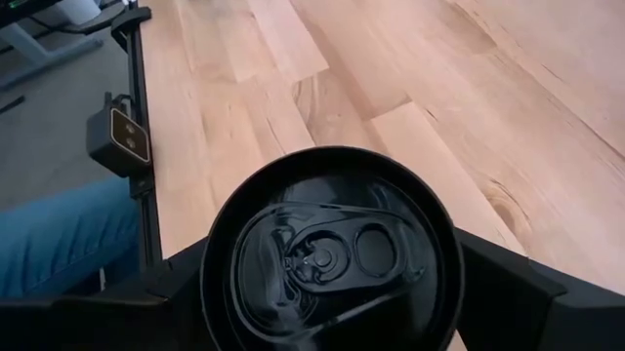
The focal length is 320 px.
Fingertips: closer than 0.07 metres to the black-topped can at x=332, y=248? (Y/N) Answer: Y
